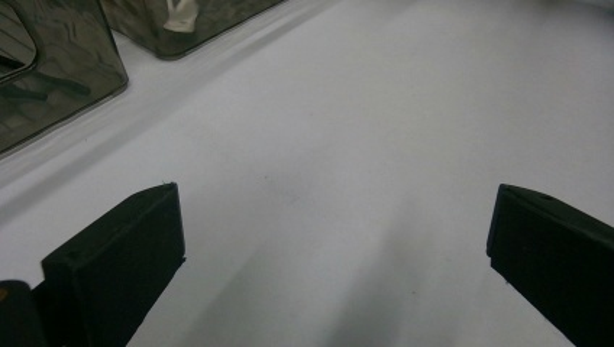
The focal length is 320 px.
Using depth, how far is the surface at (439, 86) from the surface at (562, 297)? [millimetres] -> 175 mm
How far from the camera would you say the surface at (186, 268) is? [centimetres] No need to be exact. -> 12 cm
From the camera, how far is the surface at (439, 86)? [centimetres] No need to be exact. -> 21 cm
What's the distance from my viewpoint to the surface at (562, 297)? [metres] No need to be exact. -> 0.07 m
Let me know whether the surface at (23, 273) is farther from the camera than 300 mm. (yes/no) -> no
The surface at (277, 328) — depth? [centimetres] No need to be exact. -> 11 cm
